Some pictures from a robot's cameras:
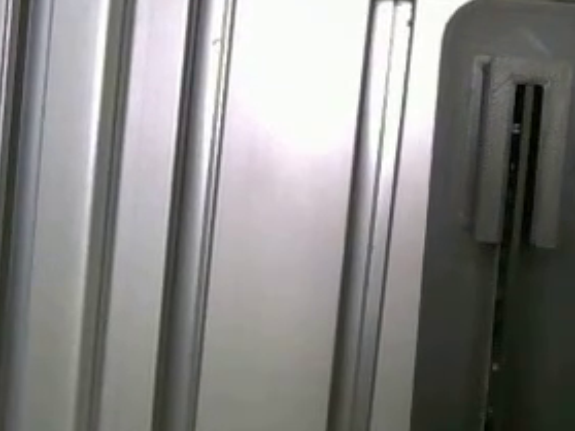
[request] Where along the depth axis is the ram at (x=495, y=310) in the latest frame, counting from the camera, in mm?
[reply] 164 mm
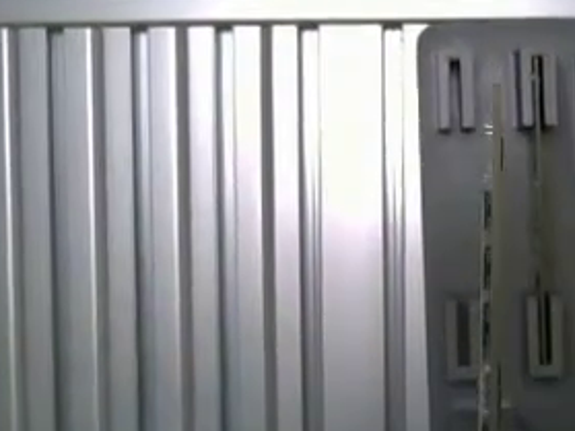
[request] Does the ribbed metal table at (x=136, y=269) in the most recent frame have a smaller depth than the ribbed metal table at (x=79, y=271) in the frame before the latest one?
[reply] no
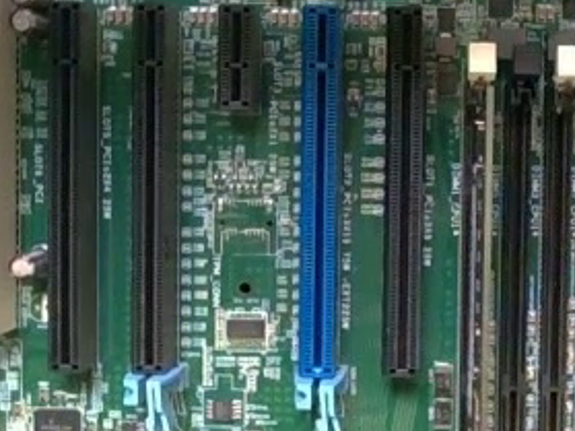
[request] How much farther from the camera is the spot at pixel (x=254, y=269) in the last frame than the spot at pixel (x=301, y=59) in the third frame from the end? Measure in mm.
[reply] 30 mm
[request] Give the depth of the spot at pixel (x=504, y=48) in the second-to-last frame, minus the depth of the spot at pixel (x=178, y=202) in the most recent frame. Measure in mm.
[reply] 148 mm
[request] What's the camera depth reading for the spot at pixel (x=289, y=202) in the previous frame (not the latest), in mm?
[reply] 390 mm
